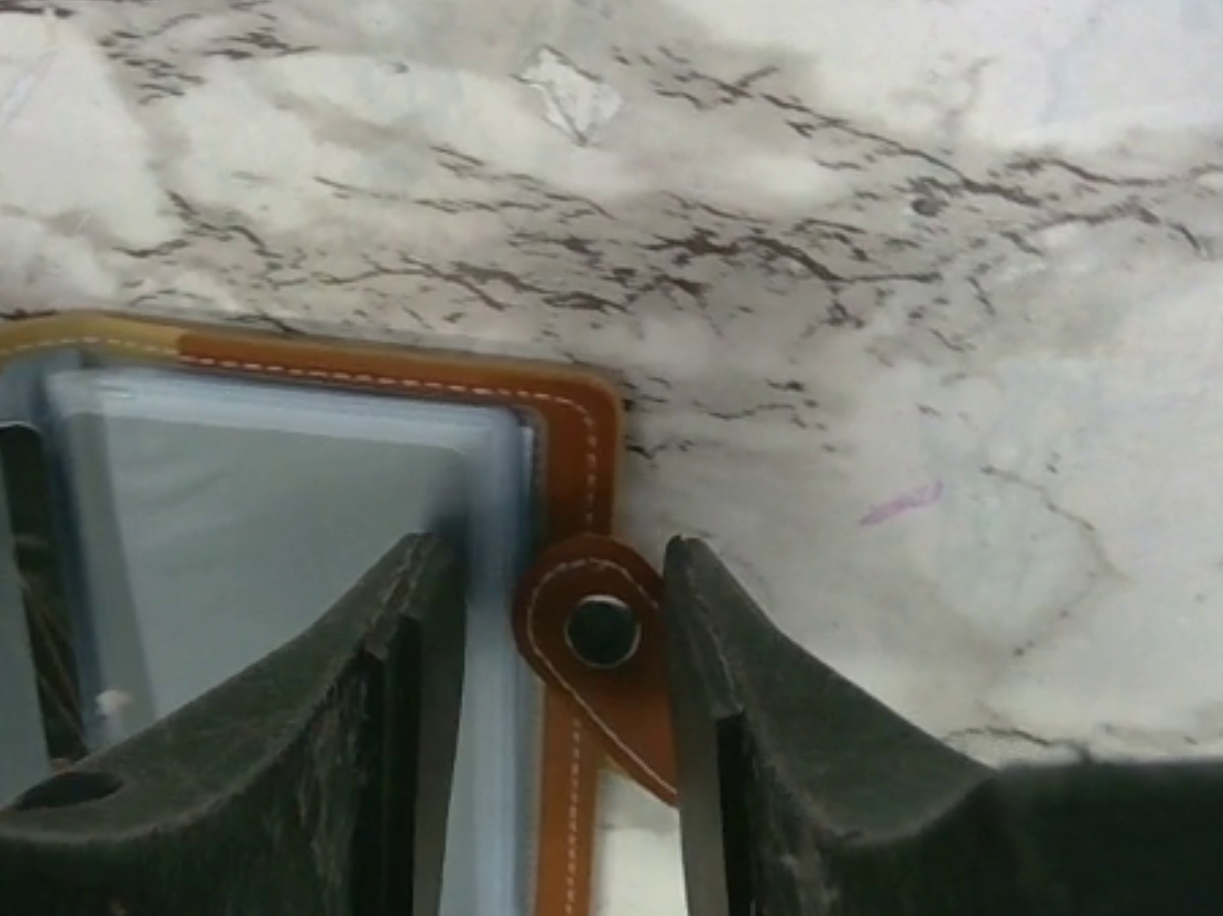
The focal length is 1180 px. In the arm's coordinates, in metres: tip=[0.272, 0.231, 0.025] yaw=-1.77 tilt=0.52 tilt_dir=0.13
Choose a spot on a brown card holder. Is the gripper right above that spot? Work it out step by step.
Brown card holder: at (607, 699)
Going straight down, the gripper lands at: (568, 545)
Offset right in the picture: about 0.005 m
Offset up in the picture: about -0.024 m
Picture right, in the arm's axes = (cos(yaw), sin(yaw)) = (cos(-1.77), sin(-1.77)) = (-0.198, -0.980)
Picture up, in the arm's axes = (-sin(yaw), cos(yaw)) = (0.980, -0.198)
Move = offset right * picture right + offset up * picture up = 0.005 * (-0.198, -0.980) + (-0.024) * (0.980, -0.198) = (-0.025, 0.000) m
Target = tip + move = (0.272, 0.231) + (-0.025, 0.000) = (0.247, 0.231) m
Length of the move = sqrt((-0.025)^2 + 0.000^2) = 0.025 m
Lined up (within 0.02 m)? 0.025 >= 0.02, so no
